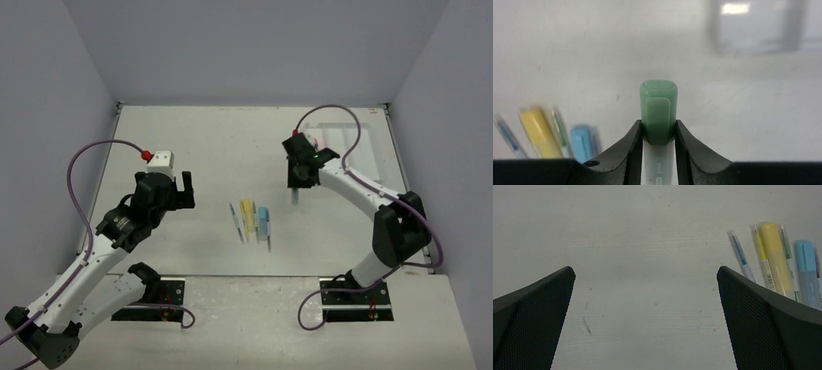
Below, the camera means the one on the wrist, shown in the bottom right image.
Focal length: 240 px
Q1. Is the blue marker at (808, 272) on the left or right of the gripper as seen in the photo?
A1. right

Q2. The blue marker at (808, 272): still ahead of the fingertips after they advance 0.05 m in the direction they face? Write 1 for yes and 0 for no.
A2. 1

